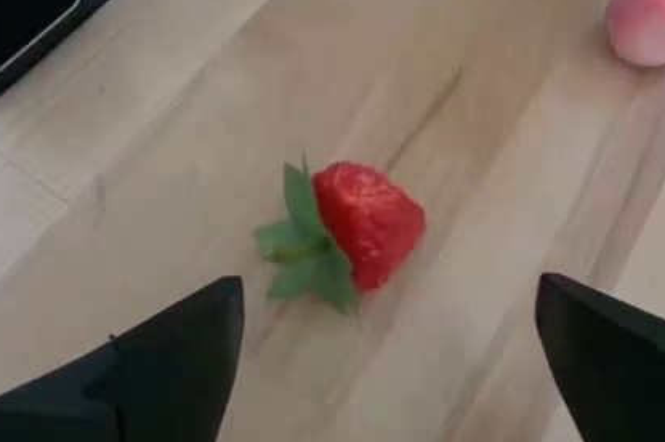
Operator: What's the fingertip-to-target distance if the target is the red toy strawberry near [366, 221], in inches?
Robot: roughly 0.7in
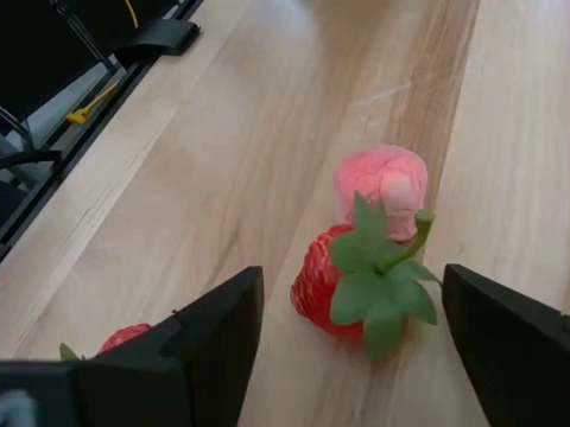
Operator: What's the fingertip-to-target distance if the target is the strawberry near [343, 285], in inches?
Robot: roughly 0.6in
